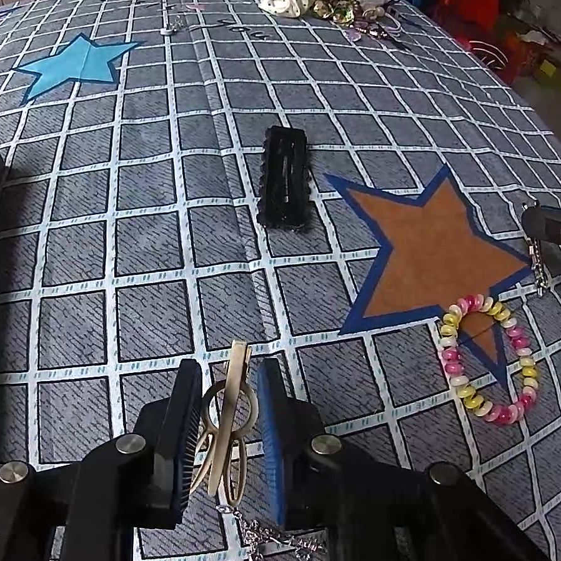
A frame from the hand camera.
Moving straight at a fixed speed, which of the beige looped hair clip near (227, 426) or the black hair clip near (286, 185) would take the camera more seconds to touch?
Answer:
the black hair clip
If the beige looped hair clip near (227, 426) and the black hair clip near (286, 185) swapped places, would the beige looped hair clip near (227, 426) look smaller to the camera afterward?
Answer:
yes
